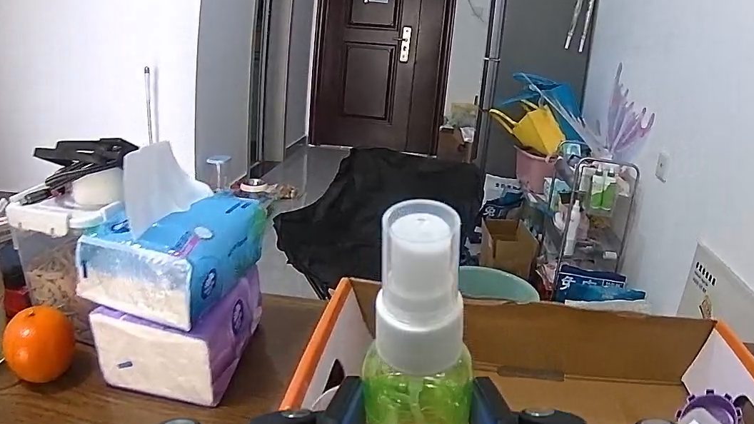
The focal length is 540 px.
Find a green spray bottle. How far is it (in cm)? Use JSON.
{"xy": [415, 367], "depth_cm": 12.3}
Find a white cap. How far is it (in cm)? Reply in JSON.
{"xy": [420, 302], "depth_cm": 11.7}
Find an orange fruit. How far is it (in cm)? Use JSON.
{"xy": [38, 341], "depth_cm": 32.6}
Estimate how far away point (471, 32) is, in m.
4.205
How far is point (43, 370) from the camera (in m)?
0.327
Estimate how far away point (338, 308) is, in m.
0.380
